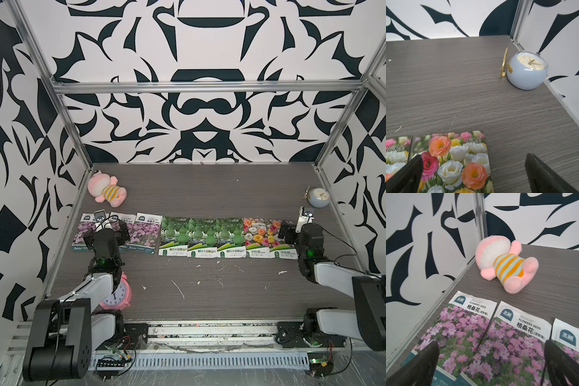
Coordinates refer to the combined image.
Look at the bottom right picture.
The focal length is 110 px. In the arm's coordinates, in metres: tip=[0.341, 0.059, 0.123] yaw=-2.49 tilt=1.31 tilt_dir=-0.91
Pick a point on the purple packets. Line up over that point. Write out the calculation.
Purple packets: pixel (514, 340)
Where the gripper would land: (493, 374)
Gap right in the picture ≈ 0.040 m
Gap up in the picture ≈ 0.047 m
Picture right, in the arm's axes = (cos(yaw), sin(yaw)) = (cos(-2.49), sin(-2.49)) = (-0.795, -0.606)
Picture up, in the arm's axes = (-sin(yaw), cos(yaw)) = (0.606, -0.795)
Move = gap right × picture right + gap up × picture up = 0.040 × (-0.795, -0.606) + 0.047 × (0.606, -0.795) = (-0.003, -0.062) m
Goal = tip + move = (0.341, 0.059) + (-0.003, -0.062) = (0.338, -0.003) m
Length of the move = √((-0.003)² + (-0.062)²) = 0.062 m
Lined up to begin with (within 0.02 m)? 0.062 ≥ 0.02, so no
